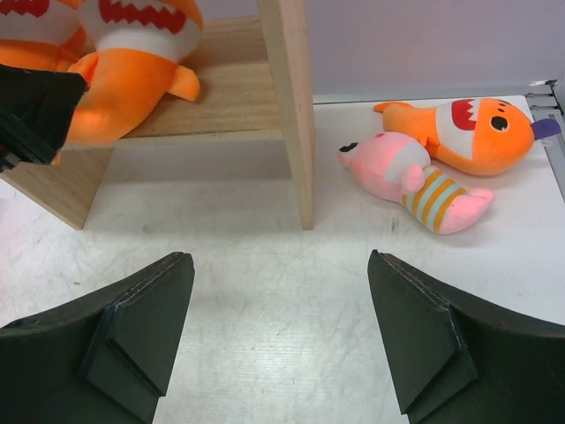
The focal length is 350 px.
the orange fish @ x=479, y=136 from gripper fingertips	414 mm
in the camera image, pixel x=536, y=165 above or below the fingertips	above
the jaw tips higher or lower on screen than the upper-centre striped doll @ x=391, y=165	lower
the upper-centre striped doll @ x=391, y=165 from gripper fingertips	343 mm
